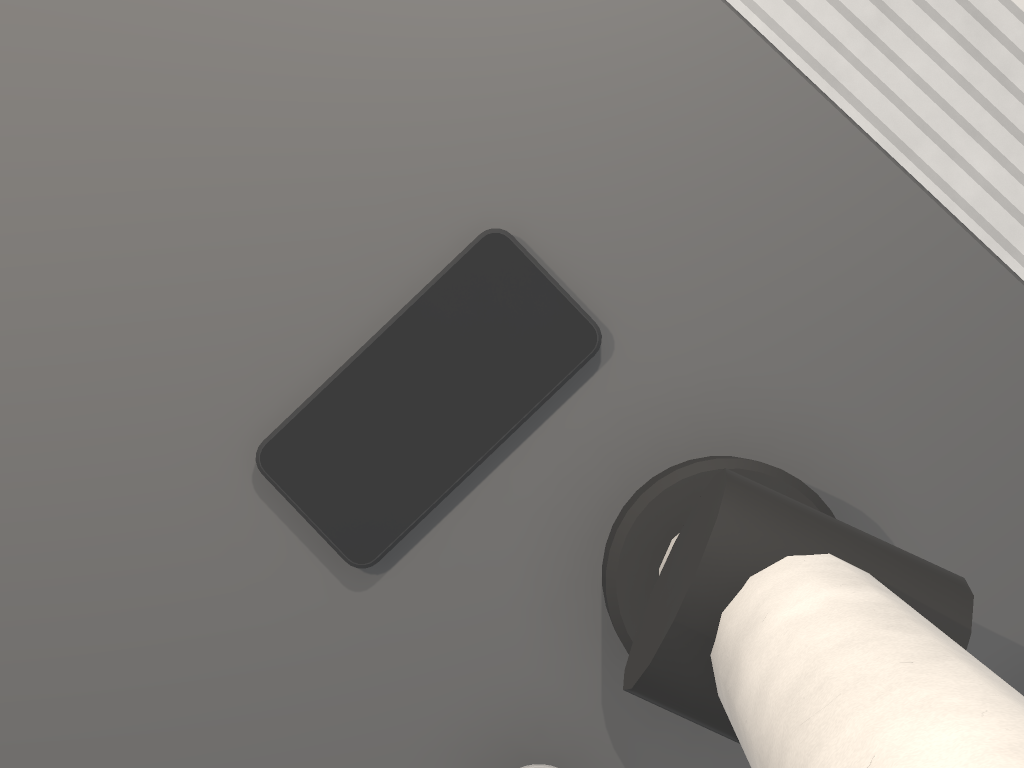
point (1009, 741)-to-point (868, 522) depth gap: 42.6 cm
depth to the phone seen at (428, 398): 69.5 cm
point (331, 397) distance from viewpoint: 69.5 cm
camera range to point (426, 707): 70.2 cm
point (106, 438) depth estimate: 70.3 cm
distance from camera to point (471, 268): 69.6 cm
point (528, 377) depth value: 69.6 cm
